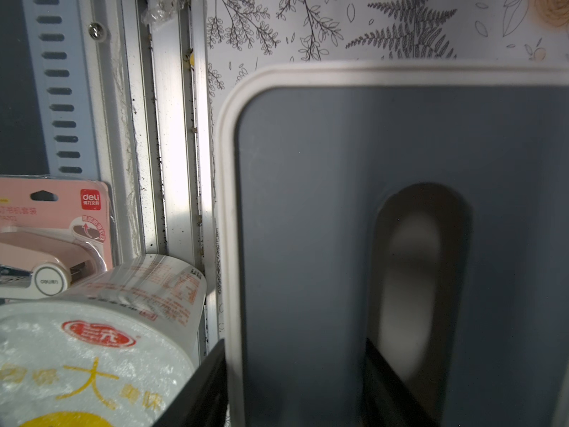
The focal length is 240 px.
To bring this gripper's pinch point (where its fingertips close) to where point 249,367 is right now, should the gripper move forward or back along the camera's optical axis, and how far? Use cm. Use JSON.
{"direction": "back", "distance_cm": 1.7}

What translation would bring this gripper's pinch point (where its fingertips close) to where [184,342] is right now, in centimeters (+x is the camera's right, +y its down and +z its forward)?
(-5.2, 0.7, 2.1)

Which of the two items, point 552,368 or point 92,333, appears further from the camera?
point 92,333

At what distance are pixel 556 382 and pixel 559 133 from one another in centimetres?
7.9

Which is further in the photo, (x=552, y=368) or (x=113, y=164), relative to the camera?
(x=113, y=164)

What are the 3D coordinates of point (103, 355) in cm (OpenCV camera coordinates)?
(-8.3, 6.1, 11.1)

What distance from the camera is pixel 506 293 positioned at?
7.5 centimetres

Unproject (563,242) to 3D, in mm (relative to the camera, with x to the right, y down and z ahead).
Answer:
(86, 8, 71)

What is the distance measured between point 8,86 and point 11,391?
20.1 cm

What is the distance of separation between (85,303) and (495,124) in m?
0.161

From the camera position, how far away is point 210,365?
0.253 ft

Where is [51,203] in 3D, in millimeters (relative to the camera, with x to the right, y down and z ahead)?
(-184, -7, 194)

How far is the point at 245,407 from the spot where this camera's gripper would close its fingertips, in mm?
24

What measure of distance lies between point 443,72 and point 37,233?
28.0 centimetres

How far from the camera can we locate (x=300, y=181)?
6.8 centimetres

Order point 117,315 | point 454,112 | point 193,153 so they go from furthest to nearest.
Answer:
point 193,153 → point 117,315 → point 454,112

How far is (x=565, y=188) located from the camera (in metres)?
0.068

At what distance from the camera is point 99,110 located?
0.609 feet

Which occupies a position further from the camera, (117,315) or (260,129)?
(117,315)

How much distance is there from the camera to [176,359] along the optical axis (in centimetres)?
11.3

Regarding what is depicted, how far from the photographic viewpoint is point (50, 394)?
0.362 ft

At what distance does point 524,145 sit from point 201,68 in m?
0.190

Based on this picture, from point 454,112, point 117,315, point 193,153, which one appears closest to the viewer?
point 454,112

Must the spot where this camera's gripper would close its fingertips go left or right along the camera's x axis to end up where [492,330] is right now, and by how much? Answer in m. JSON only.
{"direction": "right", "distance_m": 0.066}

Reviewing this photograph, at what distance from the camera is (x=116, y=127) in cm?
18.7

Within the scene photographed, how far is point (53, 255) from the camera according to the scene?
0.578 feet

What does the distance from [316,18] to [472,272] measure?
177 mm
